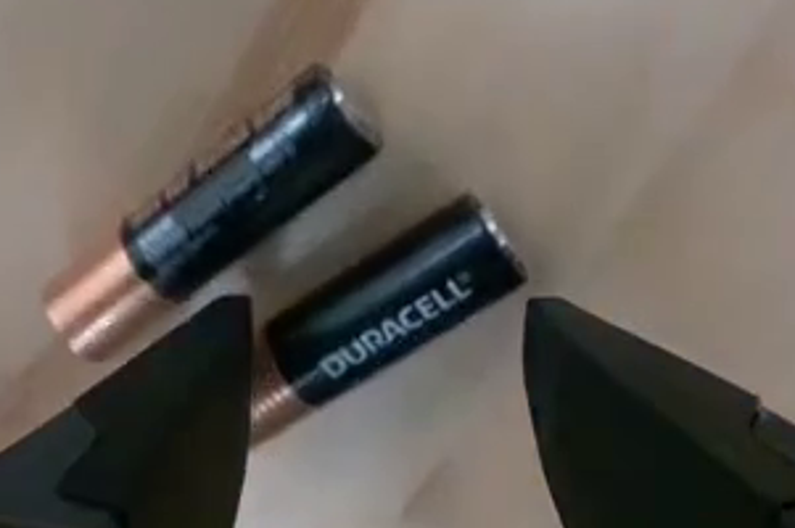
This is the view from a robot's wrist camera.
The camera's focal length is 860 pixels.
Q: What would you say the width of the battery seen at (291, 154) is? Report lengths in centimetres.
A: ~1.3 cm.
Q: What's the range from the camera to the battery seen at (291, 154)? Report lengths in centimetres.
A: ~10.2 cm.
